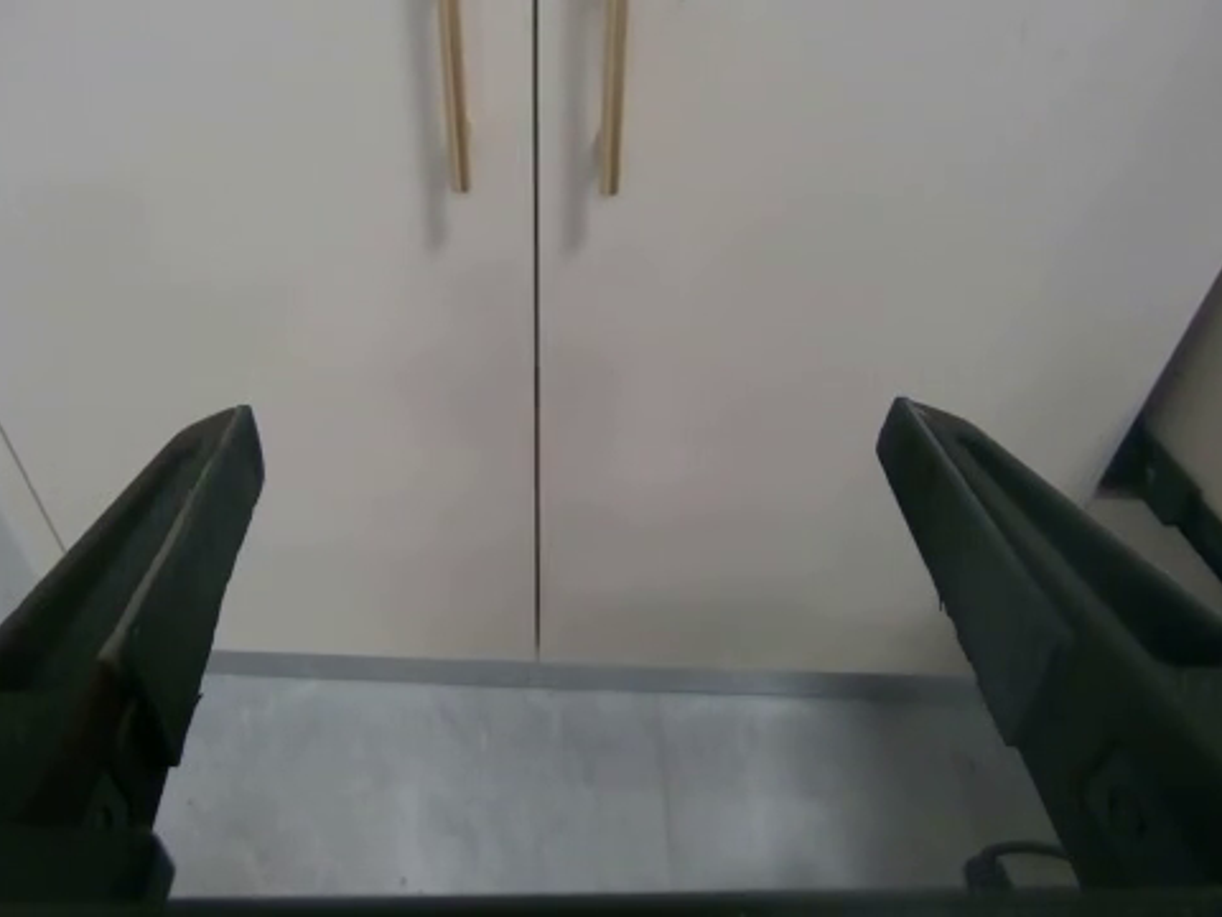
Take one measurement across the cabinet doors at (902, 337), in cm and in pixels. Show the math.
Physical size ≈ 41.4 cm
Edges: (540, 337), (1179, 337)
Size in pixels = 1179 - 540 = 639 px
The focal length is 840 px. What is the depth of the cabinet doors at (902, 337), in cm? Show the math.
Depth = focal length · physical size / size in pixels = 840 · 41.4 / 639 = 54.4 cm
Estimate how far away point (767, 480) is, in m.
0.64
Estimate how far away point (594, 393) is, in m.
0.59
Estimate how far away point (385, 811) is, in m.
0.82
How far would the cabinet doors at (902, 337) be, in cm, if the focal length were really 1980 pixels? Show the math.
Depth = focal length · physical size / size in pixels = 1980 · 41.4 / 639 = 128.3 cm
